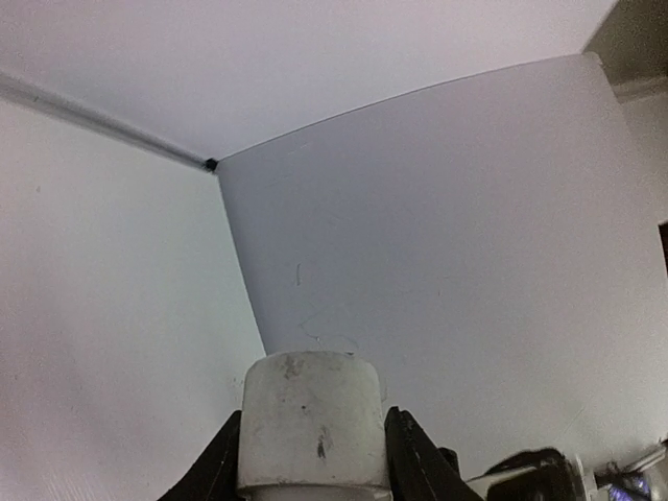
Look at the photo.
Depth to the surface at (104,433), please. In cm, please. About 28.2 centimeters.
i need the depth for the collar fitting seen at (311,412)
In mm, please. About 74 millimeters.
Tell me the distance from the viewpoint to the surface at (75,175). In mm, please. About 350 millimeters.
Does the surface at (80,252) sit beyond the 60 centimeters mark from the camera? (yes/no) No.
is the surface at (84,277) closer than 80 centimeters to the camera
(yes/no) Yes.
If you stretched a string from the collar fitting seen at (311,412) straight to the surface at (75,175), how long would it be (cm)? About 42.3 centimeters.
